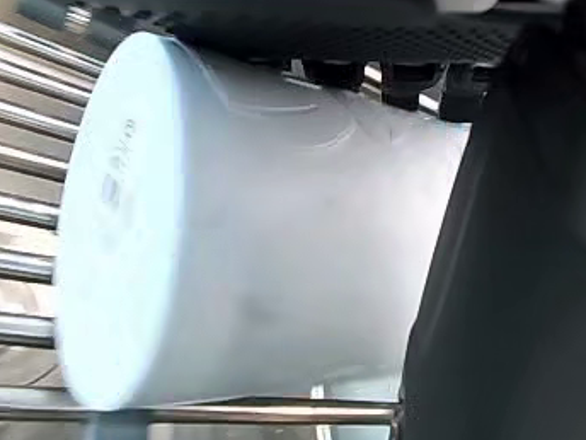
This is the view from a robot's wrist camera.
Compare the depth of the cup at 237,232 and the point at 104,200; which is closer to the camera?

cup at 237,232

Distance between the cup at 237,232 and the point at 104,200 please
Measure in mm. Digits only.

36

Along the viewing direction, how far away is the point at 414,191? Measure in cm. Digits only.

9.4

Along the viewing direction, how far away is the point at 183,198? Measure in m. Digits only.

0.083

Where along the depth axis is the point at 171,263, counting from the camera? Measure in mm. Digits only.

84

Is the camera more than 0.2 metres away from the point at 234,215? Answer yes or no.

no

